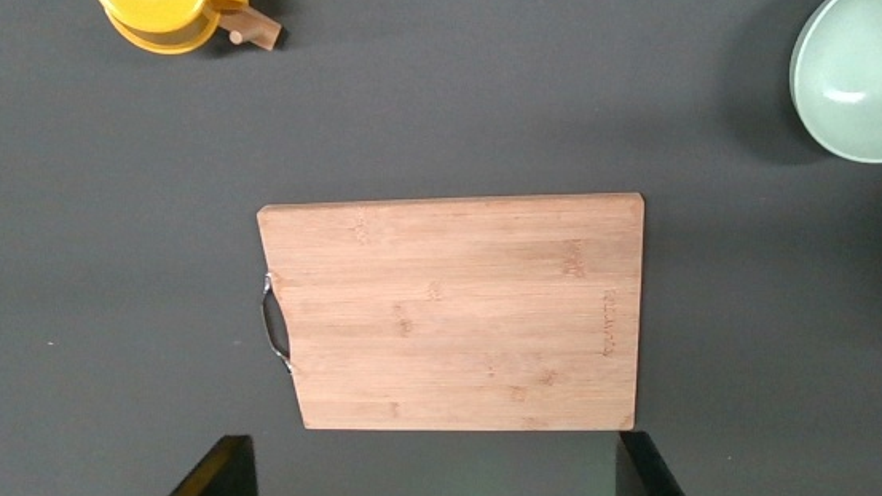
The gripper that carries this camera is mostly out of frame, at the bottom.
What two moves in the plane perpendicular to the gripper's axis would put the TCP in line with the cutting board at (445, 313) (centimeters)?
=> left 1.8; down 3.9
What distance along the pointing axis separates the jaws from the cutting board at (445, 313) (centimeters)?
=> 39.4
